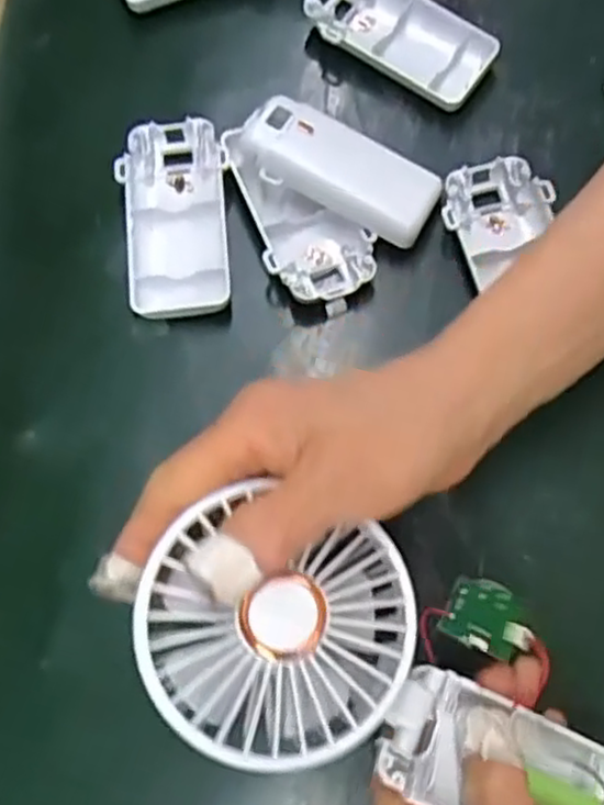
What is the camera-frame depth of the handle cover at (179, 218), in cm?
35.6
